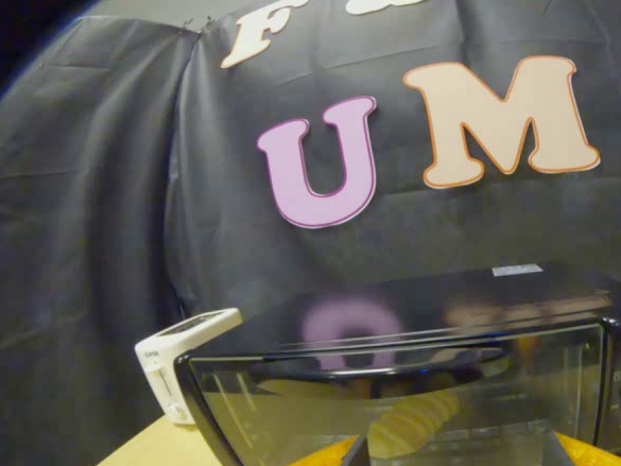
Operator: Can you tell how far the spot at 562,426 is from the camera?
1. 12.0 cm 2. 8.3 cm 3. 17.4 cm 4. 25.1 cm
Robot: 1
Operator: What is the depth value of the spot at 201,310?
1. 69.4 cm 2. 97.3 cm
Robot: 2
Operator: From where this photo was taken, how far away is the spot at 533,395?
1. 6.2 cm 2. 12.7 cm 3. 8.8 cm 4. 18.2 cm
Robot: 2
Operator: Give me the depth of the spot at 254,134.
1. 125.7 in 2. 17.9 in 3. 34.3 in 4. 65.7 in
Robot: 3
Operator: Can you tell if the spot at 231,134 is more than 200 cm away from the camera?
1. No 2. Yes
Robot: 1
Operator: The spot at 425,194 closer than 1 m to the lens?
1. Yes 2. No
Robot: 1
